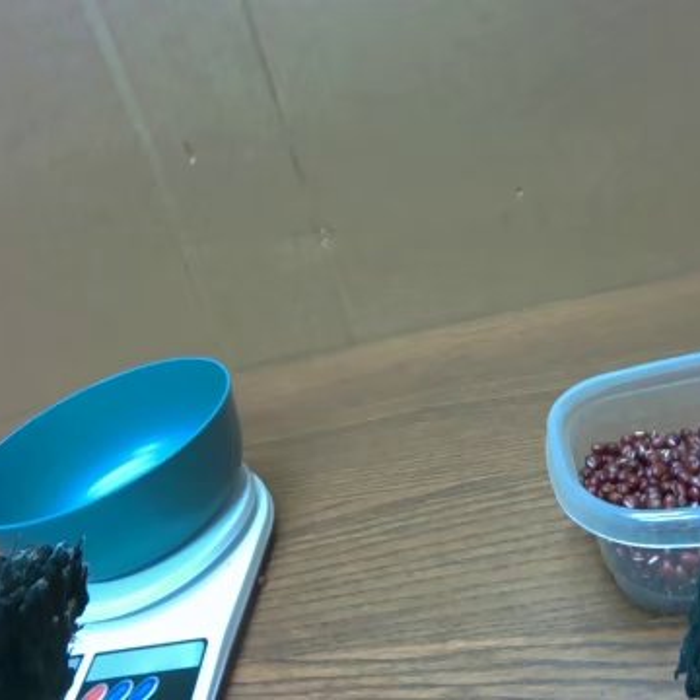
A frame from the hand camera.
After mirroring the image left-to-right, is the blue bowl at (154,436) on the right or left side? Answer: Right
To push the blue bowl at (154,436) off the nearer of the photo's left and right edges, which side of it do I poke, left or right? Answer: Right
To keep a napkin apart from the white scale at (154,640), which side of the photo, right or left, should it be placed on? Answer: Right
